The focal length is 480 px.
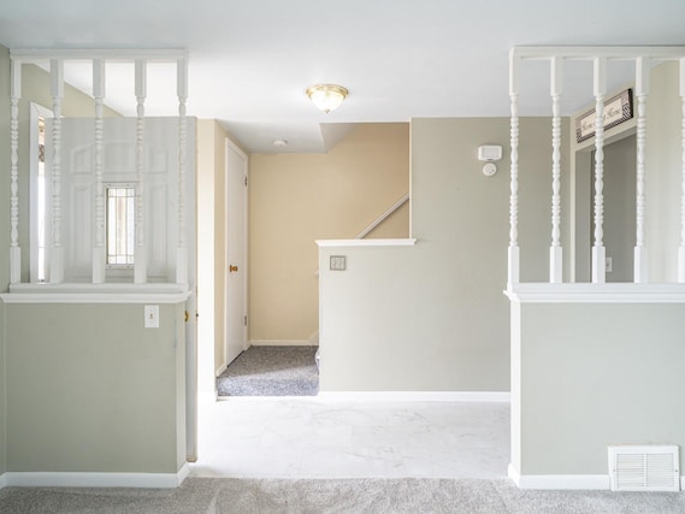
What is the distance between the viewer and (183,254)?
8.40ft

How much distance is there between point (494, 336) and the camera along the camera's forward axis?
3.84m

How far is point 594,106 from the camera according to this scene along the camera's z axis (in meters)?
3.41

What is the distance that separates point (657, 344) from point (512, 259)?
83 cm

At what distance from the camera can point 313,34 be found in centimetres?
233

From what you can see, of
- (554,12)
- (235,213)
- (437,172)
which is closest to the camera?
(554,12)

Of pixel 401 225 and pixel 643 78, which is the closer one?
pixel 643 78

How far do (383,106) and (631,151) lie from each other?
6.47 feet

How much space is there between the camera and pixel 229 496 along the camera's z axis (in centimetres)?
238

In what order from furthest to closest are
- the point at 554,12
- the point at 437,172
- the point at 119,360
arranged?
the point at 437,172 → the point at 119,360 → the point at 554,12

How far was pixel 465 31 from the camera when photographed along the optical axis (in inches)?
89.5

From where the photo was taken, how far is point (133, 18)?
2.19 metres

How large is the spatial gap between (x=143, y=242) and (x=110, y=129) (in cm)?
75

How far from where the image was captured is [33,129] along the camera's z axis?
8.94ft

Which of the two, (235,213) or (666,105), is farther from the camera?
(235,213)

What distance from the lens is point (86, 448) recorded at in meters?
2.49

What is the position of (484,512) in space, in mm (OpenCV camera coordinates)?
(658, 1181, 2208)

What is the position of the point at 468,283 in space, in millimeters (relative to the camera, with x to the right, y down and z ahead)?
(1021, 214, 3853)

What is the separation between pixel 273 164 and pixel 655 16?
393 centimetres

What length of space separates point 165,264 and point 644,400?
2.64m

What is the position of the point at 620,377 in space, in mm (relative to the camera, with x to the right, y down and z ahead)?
(1397, 604, 2378)

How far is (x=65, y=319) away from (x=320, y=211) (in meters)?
3.24

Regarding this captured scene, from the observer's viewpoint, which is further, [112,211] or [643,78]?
[112,211]
